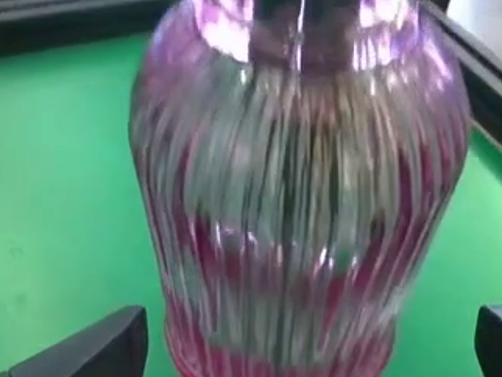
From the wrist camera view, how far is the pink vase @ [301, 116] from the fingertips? 51 mm
